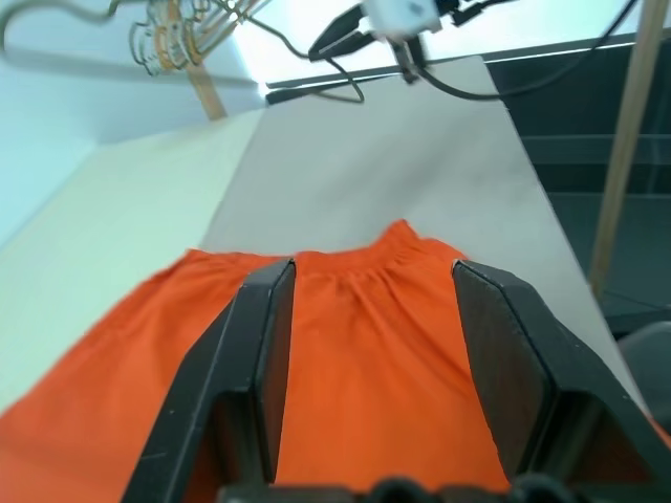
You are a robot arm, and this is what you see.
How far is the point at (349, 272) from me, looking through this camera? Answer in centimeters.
38.8 centimeters.
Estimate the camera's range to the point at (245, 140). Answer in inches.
27.9 inches.
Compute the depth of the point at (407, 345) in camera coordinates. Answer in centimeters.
31.1 centimeters.
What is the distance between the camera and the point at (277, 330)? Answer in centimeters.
7.6 centimeters.
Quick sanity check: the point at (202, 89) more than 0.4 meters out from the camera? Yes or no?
Yes.
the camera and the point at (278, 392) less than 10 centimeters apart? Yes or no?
Yes.
